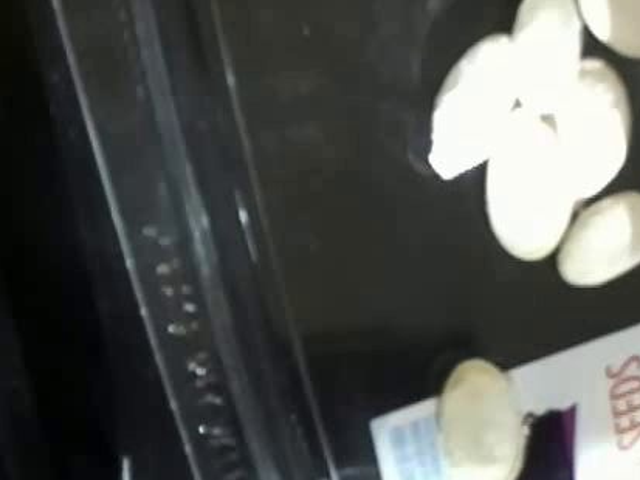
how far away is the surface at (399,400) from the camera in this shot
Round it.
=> about 18 centimetres
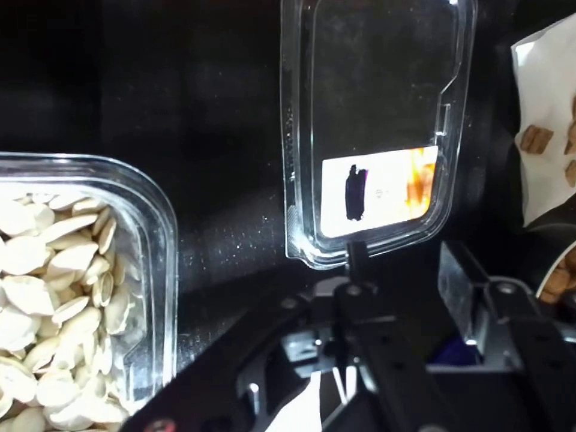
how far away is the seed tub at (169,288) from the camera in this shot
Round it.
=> about 17 centimetres
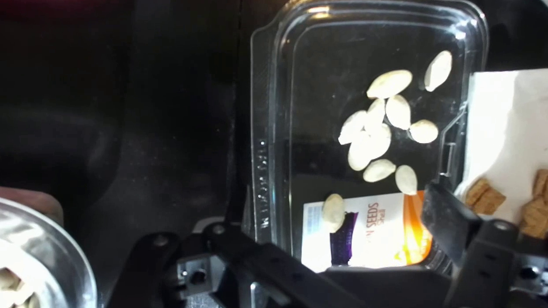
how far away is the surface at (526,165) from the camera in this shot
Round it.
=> about 21 centimetres
